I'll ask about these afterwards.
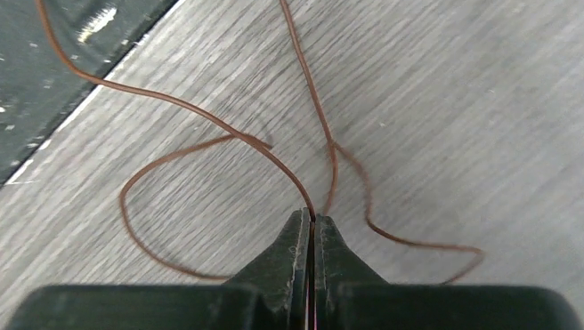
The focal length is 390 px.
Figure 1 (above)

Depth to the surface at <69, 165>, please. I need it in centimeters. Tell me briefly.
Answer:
15.1 centimeters from the camera.
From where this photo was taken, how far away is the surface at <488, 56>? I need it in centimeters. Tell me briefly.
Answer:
14.9 centimeters.
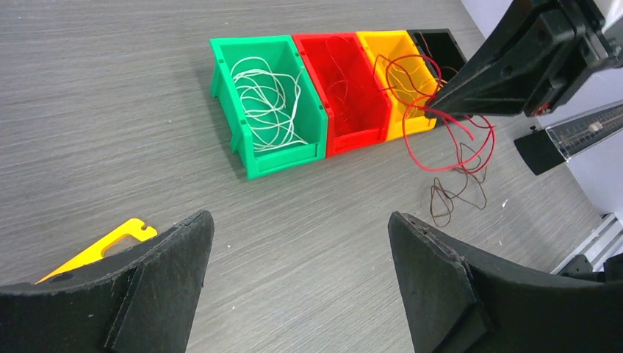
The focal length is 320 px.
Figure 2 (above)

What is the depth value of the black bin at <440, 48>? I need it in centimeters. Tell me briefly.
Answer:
Around 64.9 centimeters.
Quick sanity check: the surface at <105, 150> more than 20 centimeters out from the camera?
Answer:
yes
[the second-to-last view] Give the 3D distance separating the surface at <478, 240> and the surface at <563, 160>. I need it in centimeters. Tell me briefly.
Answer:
Best guess: 5.4 centimeters.
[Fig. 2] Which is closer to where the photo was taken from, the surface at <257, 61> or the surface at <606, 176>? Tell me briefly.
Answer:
The surface at <257, 61>, it seems.
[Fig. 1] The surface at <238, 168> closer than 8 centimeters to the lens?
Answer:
no
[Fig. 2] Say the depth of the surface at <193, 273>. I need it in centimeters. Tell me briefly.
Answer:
12.0 centimeters, roughly.
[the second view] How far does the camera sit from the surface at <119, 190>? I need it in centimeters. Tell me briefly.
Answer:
It's about 37.8 centimeters away.
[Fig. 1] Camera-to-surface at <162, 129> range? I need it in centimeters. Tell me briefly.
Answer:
About 14.9 centimeters.
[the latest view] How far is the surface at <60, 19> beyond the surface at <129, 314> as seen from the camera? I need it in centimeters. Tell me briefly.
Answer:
Around 34.8 centimeters deeper.
